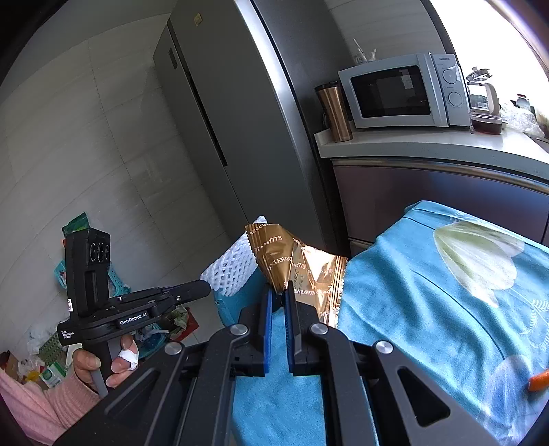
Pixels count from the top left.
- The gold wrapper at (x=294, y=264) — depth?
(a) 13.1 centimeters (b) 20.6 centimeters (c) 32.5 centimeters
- a
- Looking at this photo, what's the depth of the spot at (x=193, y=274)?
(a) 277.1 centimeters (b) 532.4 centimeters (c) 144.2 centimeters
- c
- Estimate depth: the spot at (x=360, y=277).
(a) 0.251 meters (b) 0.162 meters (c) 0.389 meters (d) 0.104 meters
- a
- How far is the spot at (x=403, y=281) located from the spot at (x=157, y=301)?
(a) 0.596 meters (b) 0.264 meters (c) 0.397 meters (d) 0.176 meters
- b
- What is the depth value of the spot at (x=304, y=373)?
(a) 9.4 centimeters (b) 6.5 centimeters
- b
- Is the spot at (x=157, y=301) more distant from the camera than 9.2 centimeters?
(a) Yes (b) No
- a
